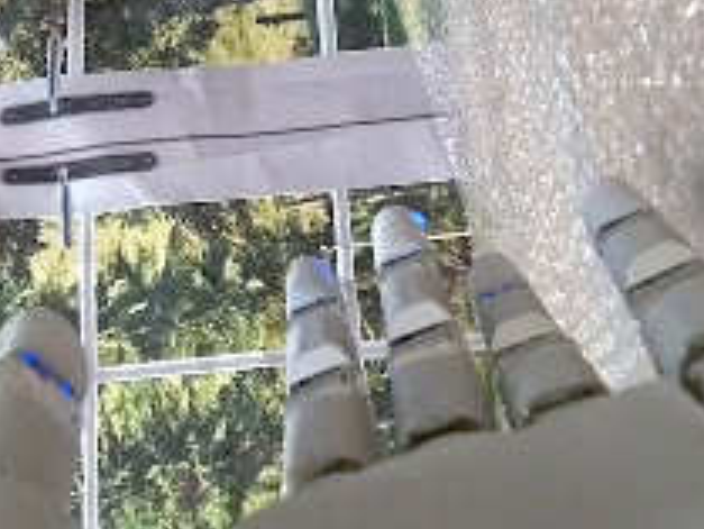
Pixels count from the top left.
As far as I can tell, the surface at <510, 52> is 37.5 cm from the camera.
Relative to the camera, the surface at <682, 69> sits at a depth of 19.9 cm.
The z-distance from the camera to the surface at <692, 58> is 19.3 cm.
From the viewpoint of this photo, the surface at <271, 375> is 53.9 cm away.
The camera's distance to the surface at <254, 358> comes out to 54.3 cm.
The z-distance from the camera to the surface at <267, 139> is 56.9 cm.
